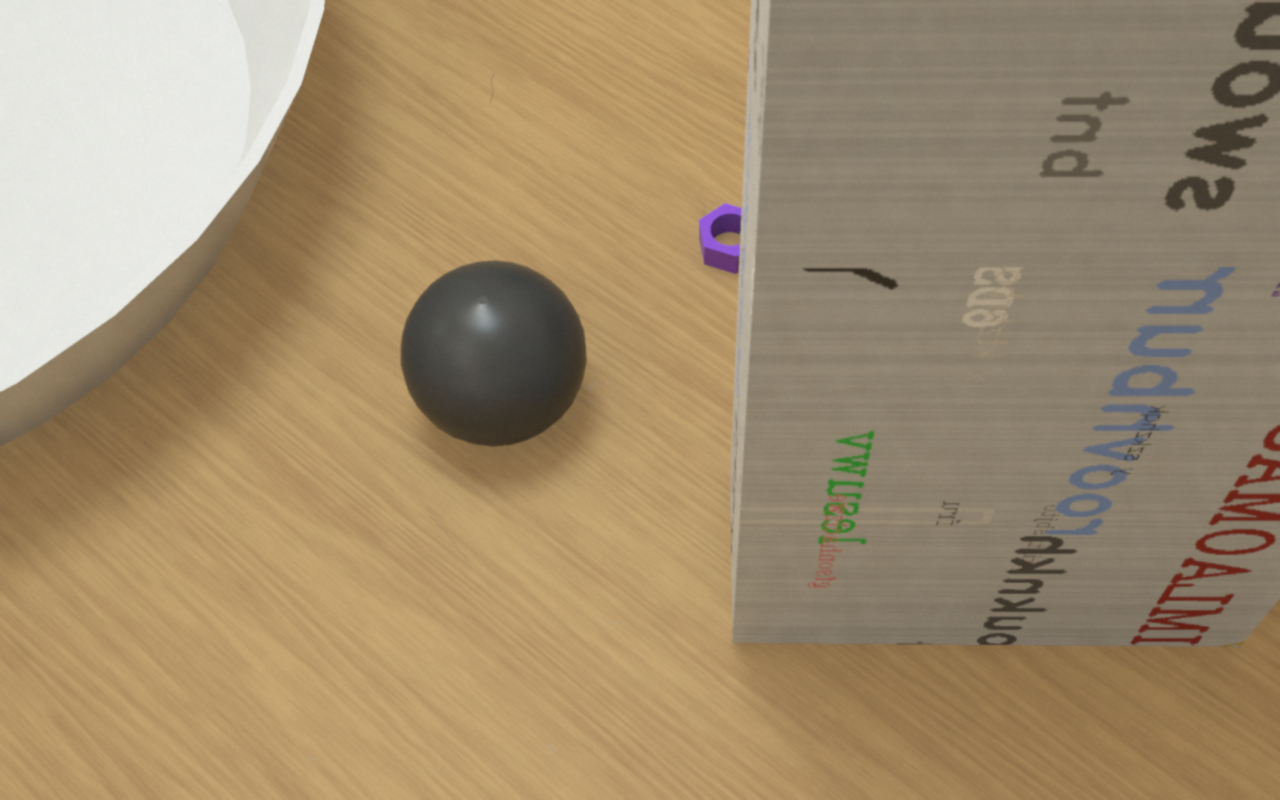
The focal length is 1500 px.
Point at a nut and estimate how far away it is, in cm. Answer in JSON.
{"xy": [716, 227], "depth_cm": 33.2}
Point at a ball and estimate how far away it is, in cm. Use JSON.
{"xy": [493, 353], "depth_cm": 28.0}
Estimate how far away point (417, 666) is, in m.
0.28
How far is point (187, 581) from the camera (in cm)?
29.5
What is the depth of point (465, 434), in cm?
29.1
